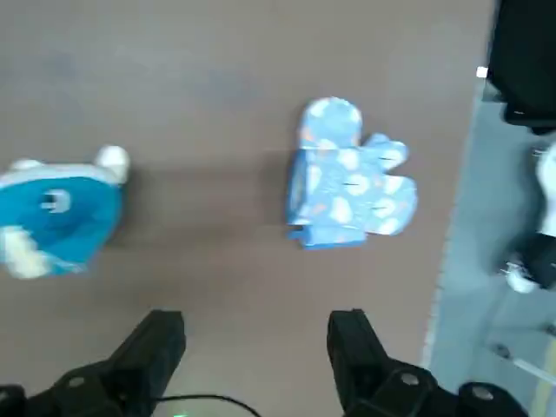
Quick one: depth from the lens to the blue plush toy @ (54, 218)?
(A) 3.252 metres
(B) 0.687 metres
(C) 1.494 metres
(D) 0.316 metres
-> D
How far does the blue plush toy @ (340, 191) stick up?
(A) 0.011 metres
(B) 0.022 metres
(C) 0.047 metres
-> C
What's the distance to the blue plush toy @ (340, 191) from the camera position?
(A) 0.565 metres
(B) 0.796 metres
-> A
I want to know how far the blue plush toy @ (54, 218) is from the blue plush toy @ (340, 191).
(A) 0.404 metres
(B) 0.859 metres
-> A
